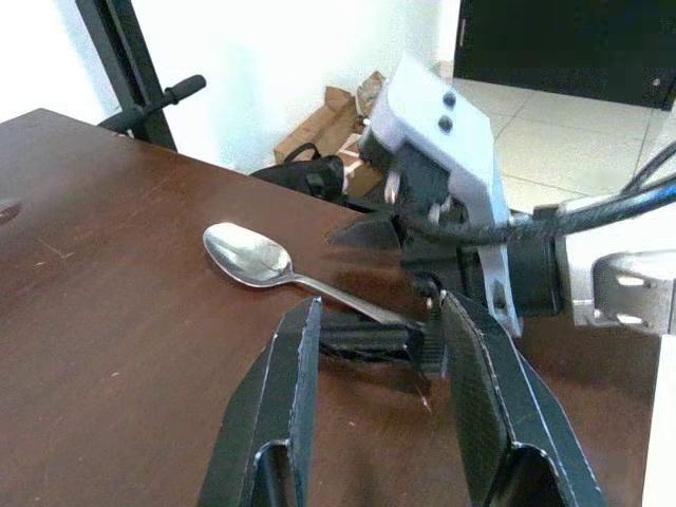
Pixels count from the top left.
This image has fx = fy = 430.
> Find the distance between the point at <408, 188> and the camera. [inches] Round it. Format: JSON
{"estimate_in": 6}
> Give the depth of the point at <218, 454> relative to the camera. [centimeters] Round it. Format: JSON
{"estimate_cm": 6}
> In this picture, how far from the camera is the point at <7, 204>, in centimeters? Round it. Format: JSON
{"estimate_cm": 39}
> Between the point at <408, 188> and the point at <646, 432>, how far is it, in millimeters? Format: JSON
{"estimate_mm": 172}
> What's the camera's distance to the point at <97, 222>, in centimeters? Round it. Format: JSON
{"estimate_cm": 36}
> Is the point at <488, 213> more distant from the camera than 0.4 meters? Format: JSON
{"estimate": false}
